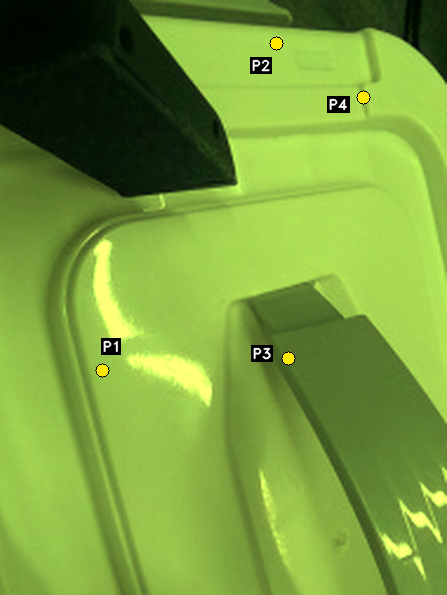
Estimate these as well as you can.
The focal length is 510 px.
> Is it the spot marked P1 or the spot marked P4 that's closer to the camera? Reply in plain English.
The spot marked P1 is nearer the lens.
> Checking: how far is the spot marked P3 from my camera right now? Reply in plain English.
I'd estimate 10.3 centimeters.
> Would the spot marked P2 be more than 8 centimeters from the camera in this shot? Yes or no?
Yes
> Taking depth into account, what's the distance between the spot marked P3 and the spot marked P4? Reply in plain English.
Straight line: 7.1 centimeters.
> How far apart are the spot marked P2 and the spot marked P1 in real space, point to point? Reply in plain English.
Approximately 7.6 centimeters.
